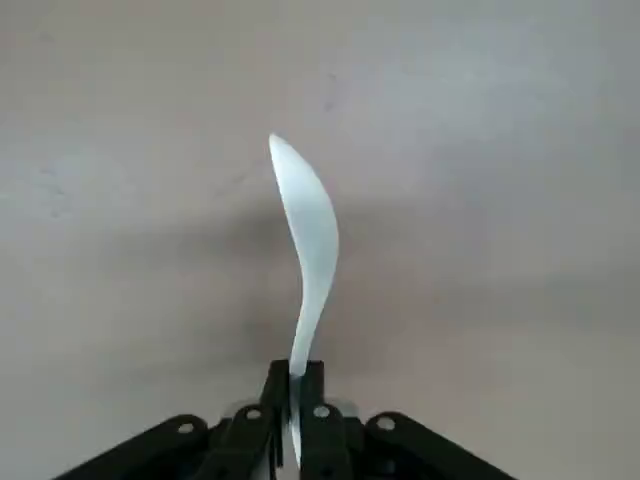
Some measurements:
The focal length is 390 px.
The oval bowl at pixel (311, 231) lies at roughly 14 cm from the camera.
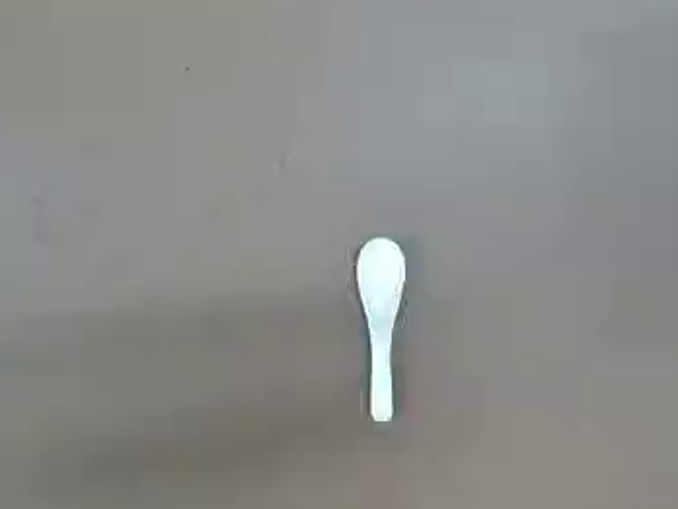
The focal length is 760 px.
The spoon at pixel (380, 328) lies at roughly 58 cm from the camera.
